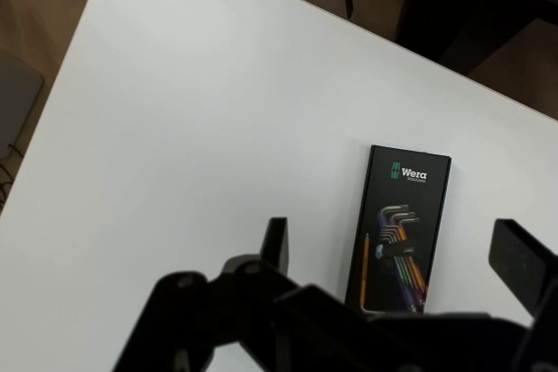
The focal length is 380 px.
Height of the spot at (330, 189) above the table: 0.000m
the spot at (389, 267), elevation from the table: 0.033m
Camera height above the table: 0.499m
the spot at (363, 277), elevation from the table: 0.033m
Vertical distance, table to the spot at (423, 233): 0.033m
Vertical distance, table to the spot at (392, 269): 0.033m
